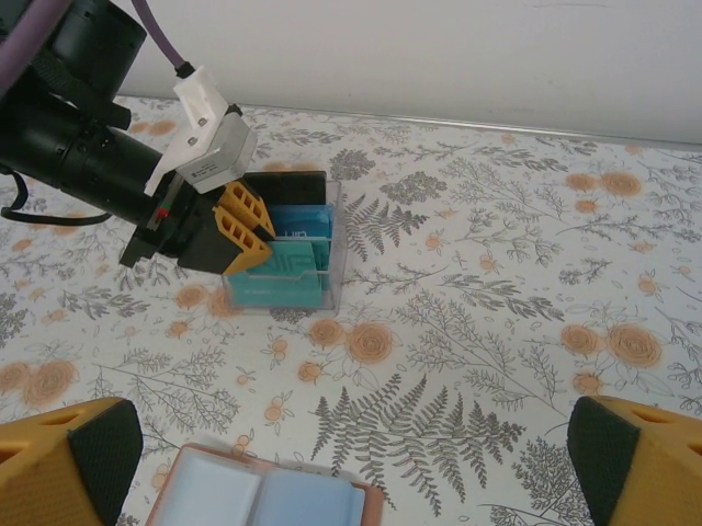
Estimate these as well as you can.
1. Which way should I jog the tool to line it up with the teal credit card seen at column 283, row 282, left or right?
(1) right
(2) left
2
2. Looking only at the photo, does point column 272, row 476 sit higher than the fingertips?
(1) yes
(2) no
2
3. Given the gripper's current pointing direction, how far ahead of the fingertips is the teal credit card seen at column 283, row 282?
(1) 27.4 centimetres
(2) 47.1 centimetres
1
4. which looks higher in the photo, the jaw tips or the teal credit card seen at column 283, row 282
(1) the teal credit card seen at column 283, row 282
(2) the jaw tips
1
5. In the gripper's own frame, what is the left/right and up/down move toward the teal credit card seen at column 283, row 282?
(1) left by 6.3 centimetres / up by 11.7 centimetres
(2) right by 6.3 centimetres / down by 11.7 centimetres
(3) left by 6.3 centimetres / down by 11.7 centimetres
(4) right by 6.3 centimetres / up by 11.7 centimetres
3
